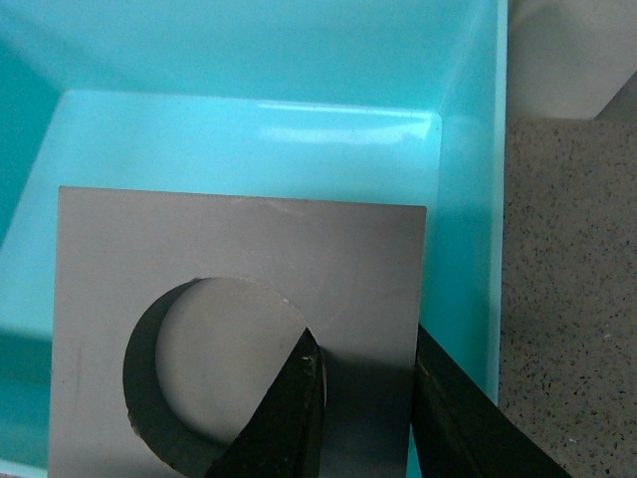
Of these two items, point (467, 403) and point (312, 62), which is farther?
point (312, 62)

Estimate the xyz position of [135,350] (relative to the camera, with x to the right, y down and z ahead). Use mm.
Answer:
(-46, 26, 98)

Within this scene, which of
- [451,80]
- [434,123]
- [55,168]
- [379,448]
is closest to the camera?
[379,448]

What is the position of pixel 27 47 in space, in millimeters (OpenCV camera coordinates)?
(-203, -137, 273)

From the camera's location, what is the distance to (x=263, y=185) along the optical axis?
0.895 feet

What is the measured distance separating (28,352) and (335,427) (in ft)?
0.857

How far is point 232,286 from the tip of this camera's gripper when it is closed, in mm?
32

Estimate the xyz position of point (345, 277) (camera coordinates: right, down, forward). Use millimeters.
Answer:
(6, 7, 88)

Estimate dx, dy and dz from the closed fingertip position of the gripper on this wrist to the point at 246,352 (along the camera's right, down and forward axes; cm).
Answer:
(-2.7, 0.5, 0.2)

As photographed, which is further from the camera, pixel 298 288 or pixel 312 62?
pixel 312 62

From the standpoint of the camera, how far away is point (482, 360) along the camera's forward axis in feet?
0.441

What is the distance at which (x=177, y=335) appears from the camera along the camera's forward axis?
0.104 metres

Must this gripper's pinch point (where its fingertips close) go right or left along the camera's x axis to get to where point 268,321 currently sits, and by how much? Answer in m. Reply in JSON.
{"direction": "left", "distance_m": 0.021}

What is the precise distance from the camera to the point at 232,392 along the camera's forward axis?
0.103 metres

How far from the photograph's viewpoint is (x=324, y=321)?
88 millimetres

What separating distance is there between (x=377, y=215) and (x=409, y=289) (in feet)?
0.058

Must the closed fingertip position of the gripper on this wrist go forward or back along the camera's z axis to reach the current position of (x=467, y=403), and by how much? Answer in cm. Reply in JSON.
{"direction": "back", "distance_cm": 3.1}

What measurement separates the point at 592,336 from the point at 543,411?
51 mm

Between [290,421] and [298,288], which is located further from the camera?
[298,288]

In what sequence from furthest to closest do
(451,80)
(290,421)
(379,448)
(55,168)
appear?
(55,168), (451,80), (379,448), (290,421)

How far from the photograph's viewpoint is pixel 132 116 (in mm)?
304

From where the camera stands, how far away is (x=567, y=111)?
0.262 metres

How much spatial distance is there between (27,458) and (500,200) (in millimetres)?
202

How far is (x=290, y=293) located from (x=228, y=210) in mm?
24

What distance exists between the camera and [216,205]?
0.302ft

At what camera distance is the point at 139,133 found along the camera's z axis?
29.9 centimetres

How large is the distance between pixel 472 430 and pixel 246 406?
6.0cm
